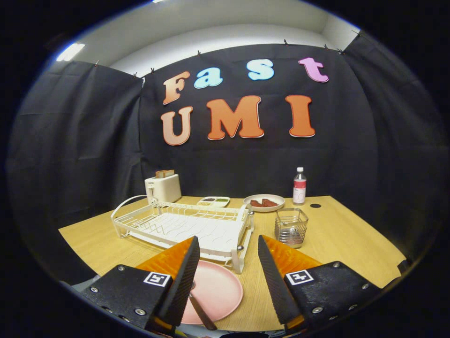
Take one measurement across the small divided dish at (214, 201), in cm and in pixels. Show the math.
Physical span ≈ 15.4 cm
Edge pixels: (198, 201), (229, 202)
Span in the image = √((229 - 198)² + (202 - 201)²) = 31 px
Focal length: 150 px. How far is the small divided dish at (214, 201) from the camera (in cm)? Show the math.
Distance from the camera = focal length · physical span / span in the image = 150 · 15.4 / 31 = 74.5 cm
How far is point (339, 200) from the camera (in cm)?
73.3
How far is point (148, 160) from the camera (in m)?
1.070
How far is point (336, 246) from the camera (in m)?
0.284
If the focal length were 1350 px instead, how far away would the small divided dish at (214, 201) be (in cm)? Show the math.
Distance from the camera = focal length · physical span / span in the image = 1350 · 15.4 / 31 = 670.6 cm
